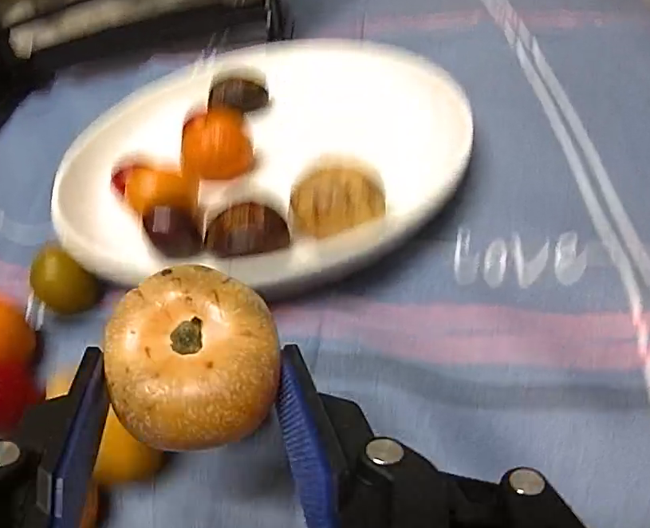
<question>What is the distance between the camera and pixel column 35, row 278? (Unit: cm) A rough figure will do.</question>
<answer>around 22 centimeters</answer>
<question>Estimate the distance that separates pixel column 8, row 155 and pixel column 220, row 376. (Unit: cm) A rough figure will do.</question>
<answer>around 40 centimeters</answer>
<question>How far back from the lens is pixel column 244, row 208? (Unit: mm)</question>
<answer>around 223 millimeters</answer>
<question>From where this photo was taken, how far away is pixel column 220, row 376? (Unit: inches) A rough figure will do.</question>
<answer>around 4 inches</answer>
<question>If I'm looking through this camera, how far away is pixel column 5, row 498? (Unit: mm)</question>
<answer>around 58 millimeters</answer>
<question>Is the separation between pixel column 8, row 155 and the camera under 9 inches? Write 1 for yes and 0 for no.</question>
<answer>0</answer>
